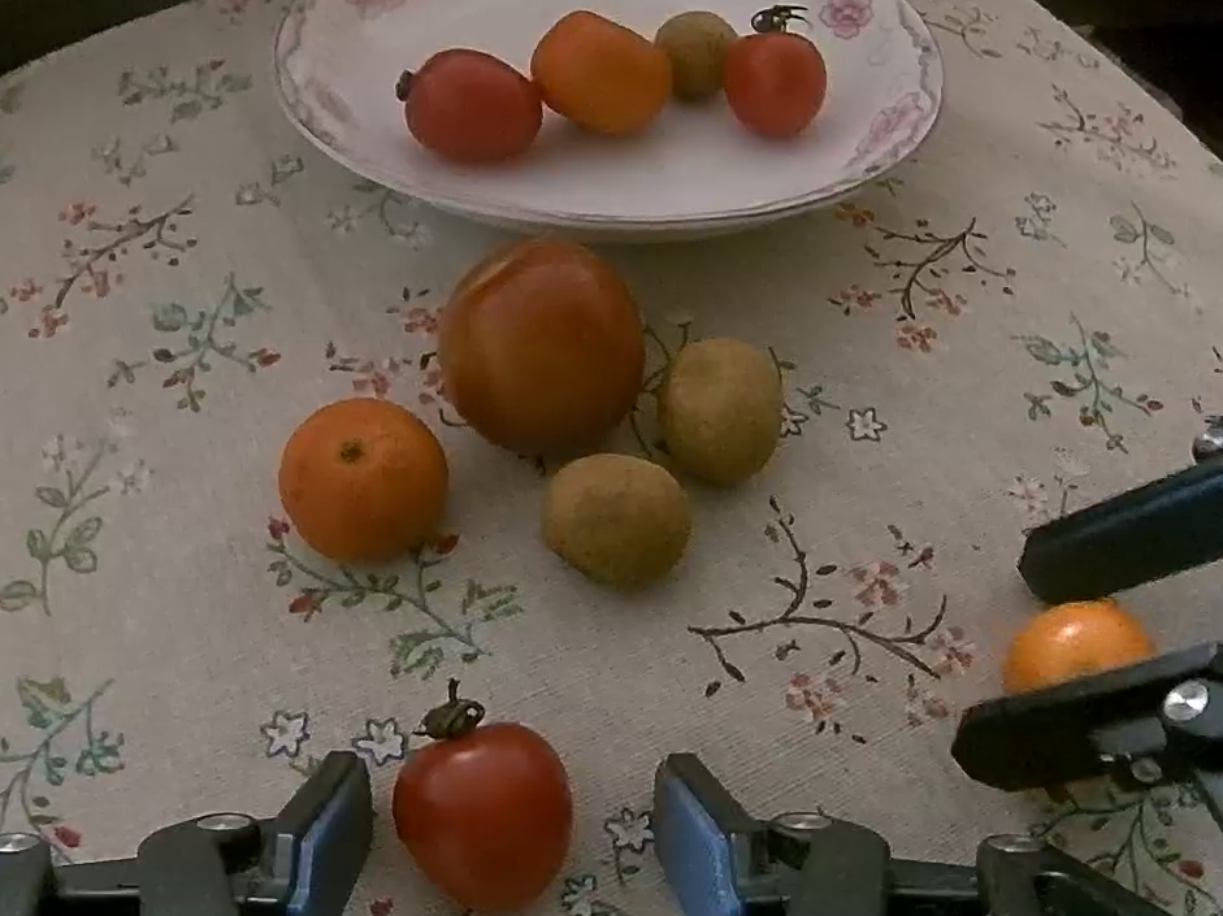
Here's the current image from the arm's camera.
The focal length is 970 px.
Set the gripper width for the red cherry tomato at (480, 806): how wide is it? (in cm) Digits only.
3.0

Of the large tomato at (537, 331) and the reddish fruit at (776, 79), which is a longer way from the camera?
reddish fruit

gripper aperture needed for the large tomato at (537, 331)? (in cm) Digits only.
4.0

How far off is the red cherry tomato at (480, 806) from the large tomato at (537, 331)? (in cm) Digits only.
8.7

